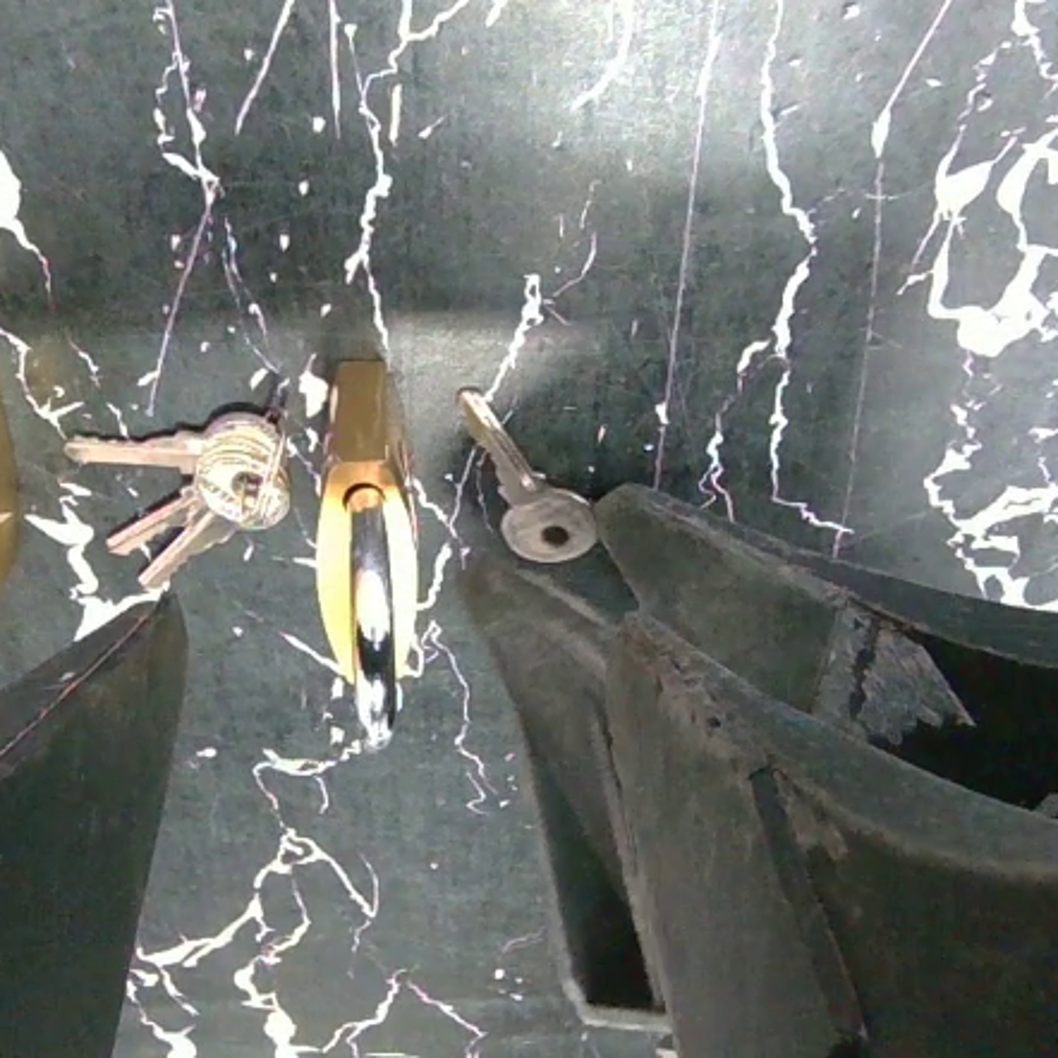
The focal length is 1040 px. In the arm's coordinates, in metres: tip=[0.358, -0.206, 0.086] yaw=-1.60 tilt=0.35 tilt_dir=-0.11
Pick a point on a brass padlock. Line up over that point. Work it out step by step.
Brass padlock: at (362, 501)
Where the gripper would land: (386, 537)
Gap right in the image ≈ -0.003 m
Gap up in the image ≈ 0.005 m
Image right, in the arm's axes = (cos(yaw), sin(yaw)) = (cos(-1.60), sin(-1.60)) = (-0.029, -1.000)
Image up, in the arm's axes = (-sin(yaw), cos(yaw)) = (1.000, -0.029)
Move = gap right × image right + gap up × image up = -0.003 × (-0.029, -1.000) + 0.005 × (1.000, -0.029) = (0.005, 0.003) m
New position = tip + move = (0.358, -0.206) + (0.005, 0.003) = (0.363, -0.203) m
Length of the move = √(0.005² + 0.003²) = 0.006 m
Already lined up (within 0.02 m)? 0.006 < 0.02, so yes
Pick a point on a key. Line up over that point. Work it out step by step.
Key: at (546, 525)
Where the gripper would land: (386, 537)
Gap right in the image ≈ 0.035 m
Gap up in the image ≈ -0.027 m
Image right, in the arm's axes = (cos(yaw), sin(yaw)) = (cos(-1.60), sin(-1.60)) = (-0.029, -1.000)
Image up, in the arm's axes = (-sin(yaw), cos(yaw)) = (1.000, -0.029)
Move = gap right × image right + gap up × image up = 0.035 × (-0.029, -1.000) + (-0.027) × (1.000, -0.029) = (-0.028, -0.034) m
New position = tip + move = (0.358, -0.206) + (-0.028, -0.034) = (0.330, -0.240) m
Length of the move = √((-0.028)² + (-0.034)²) = 0.044 m
Already lined up (within 0.02 m)? 0.044 ≥ 0.02, so no
